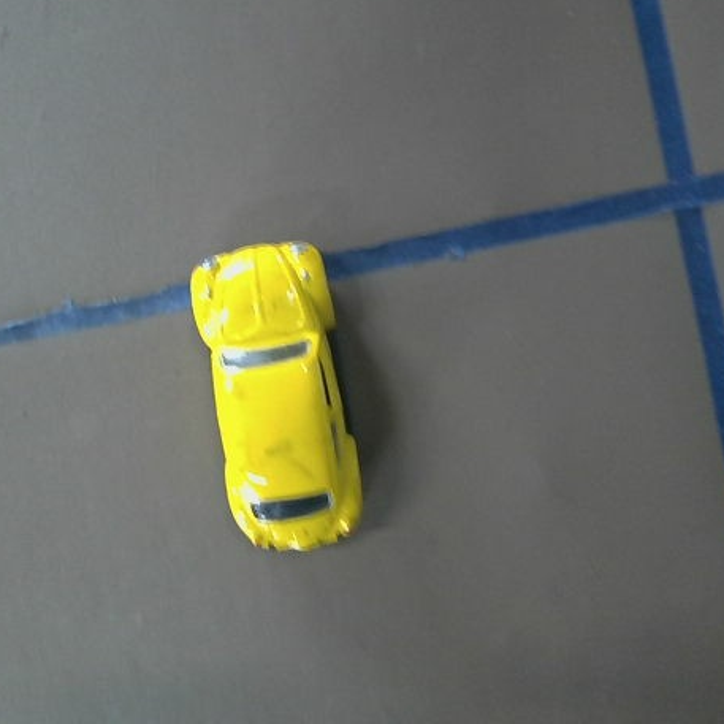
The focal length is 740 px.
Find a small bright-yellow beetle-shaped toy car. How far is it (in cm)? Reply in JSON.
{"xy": [260, 297], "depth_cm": 24.6}
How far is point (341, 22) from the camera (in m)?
0.269
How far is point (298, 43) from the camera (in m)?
0.270
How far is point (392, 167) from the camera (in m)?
0.269
